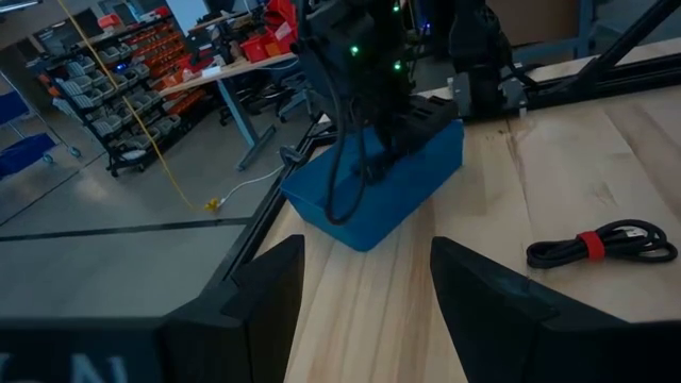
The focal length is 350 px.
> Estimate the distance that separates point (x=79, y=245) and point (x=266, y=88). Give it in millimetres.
2540
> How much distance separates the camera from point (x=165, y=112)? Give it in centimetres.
474.2
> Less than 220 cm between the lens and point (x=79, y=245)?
No
